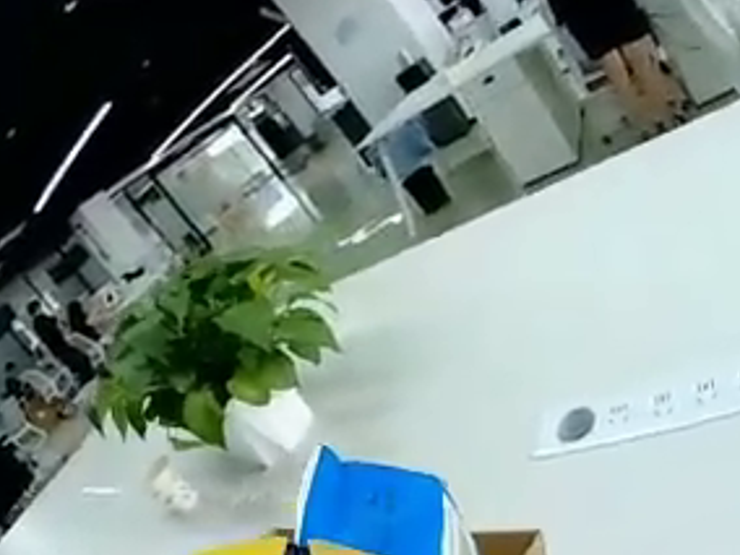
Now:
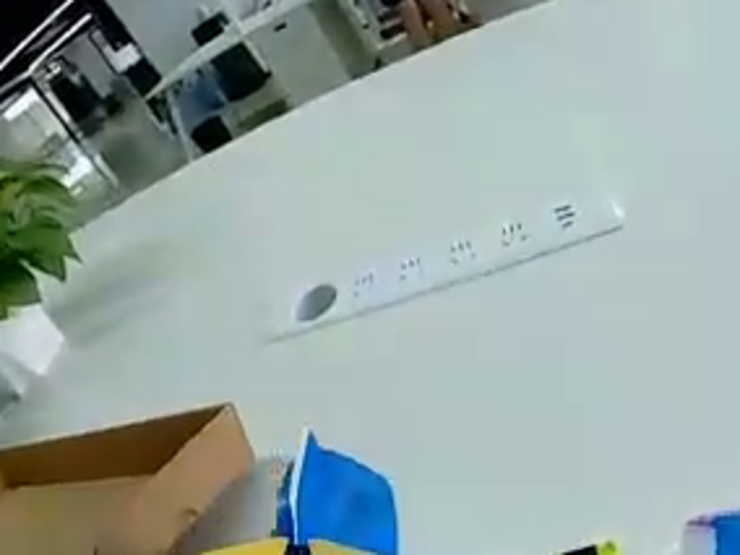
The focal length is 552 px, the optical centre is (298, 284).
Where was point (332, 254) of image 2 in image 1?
[583, 374]
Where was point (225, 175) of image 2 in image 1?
[467, 261]
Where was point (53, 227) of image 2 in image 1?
[314, 320]
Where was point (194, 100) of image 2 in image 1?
[403, 148]
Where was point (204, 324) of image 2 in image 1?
[464, 428]
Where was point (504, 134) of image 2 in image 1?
out of view
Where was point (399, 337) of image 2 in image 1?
[651, 470]
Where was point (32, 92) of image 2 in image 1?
[236, 130]
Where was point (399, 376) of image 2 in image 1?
[650, 509]
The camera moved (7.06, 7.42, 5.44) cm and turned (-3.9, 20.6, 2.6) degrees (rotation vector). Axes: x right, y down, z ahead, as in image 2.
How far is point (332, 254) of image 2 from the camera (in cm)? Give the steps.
Match in image 1: (583, 374)
Lens distortion: too large to triangulate
Estimated depth: about 53.1 cm
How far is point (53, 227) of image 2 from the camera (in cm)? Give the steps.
Match in image 1: (314, 320)
Lens distortion: too large to triangulate
Estimated depth: about 62.6 cm
